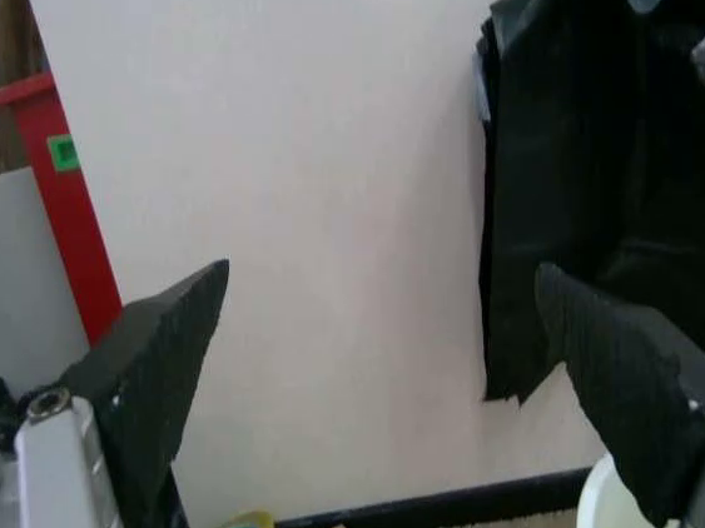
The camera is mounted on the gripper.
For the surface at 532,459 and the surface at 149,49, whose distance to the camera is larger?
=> The surface at 532,459 is farther.
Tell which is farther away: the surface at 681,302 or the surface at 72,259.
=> The surface at 72,259 sits farther back.
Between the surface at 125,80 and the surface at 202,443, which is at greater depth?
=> The surface at 202,443.
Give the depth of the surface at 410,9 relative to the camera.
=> Estimated at 441 mm.
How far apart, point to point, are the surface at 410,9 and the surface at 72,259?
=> Close to 581 mm.
